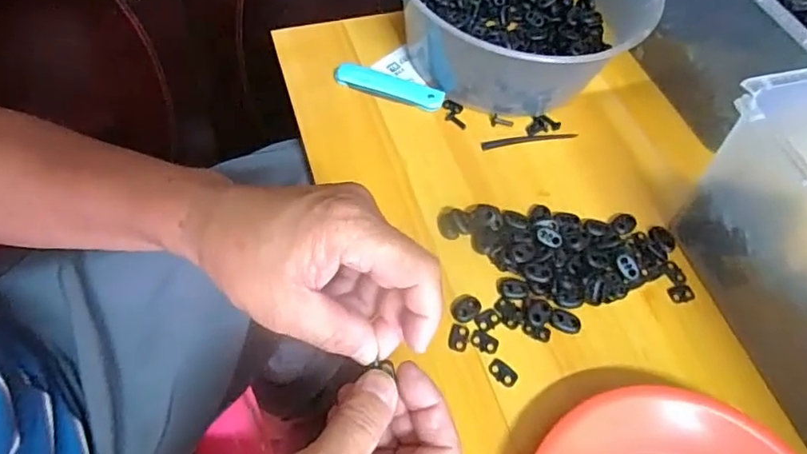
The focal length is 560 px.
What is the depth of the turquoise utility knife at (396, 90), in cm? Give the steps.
Edges: (334, 69), (443, 103)
Actual span parallel to the image plane ≈ 10.4 cm
Span in pixels = √((443 - 334)² + (103 - 69)²) = 114 px
Depth = focal length · actual span / span in pixels = 560 · 10.4 / 114 = 51.1 cm
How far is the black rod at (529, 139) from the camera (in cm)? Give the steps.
Edges: (480, 147), (575, 134)
Actual span parallel to the image plane ≈ 8.5 cm
Span in pixels = √((575 - 480)² + (147 - 134)²) = 96 px
Depth = focal length · actual span / span in pixels = 560 · 8.5 / 96 = 49.6 cm
